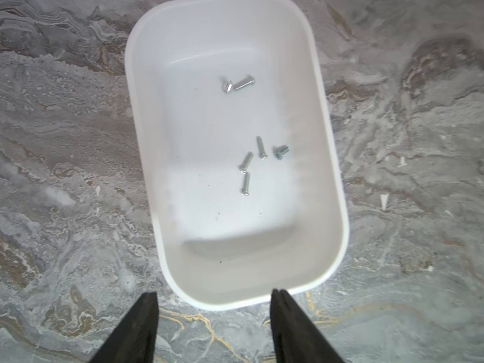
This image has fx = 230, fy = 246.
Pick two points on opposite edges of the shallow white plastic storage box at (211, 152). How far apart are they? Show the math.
Real size ≈ 15.9 cm
Edges: (142, 165), (331, 131)
Size in pixels = √((331 − 142)² + (165 − 131)²) = 192 px
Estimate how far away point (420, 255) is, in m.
0.26
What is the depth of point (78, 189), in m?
0.24
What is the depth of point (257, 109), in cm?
24.8
